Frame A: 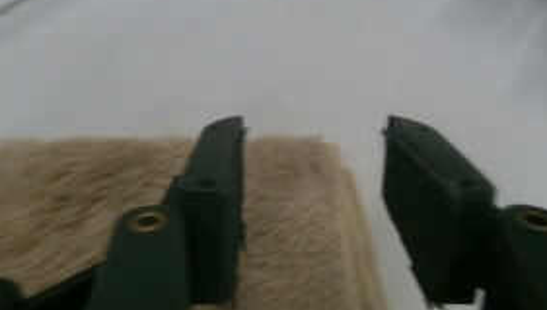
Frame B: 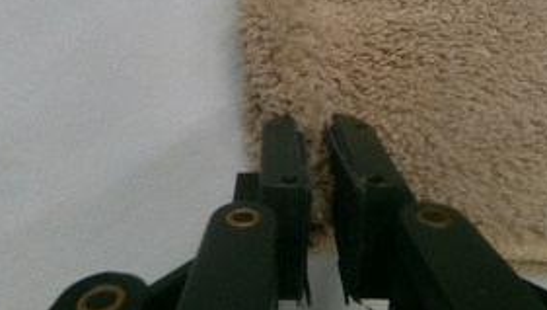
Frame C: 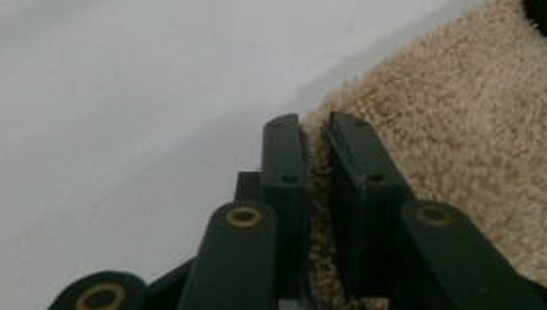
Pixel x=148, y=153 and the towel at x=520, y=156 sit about 9 cm from each other.
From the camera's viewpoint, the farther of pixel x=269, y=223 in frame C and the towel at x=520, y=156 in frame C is the towel at x=520, y=156 in frame C.
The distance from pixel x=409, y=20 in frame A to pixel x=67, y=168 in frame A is 17 cm.
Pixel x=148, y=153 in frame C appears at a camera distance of 11 cm.
